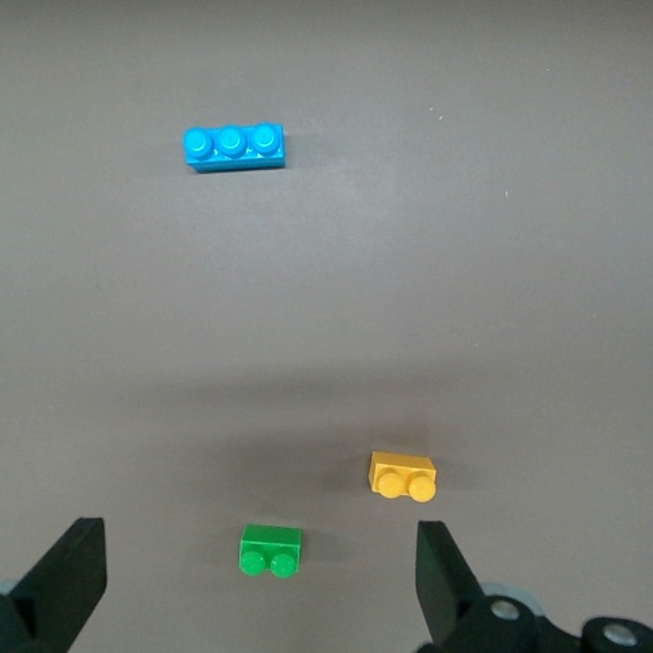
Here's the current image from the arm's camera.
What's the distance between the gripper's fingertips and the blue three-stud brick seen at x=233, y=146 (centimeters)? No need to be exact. That's about 39 cm.
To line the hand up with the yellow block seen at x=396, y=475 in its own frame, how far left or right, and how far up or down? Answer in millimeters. It's 109 mm to the right and 112 mm down in the gripper's frame.
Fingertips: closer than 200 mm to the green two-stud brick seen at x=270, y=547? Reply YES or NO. NO
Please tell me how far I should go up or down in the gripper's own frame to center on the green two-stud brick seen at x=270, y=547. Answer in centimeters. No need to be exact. Move 20 cm down.
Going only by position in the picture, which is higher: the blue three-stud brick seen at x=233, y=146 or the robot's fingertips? In the picture, the blue three-stud brick seen at x=233, y=146 appears higher than the robot's fingertips.
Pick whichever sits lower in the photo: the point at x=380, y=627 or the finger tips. In the photo, the point at x=380, y=627 appears lower than the finger tips.
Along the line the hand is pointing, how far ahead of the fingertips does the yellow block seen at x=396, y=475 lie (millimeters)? About 353 mm along the axis.
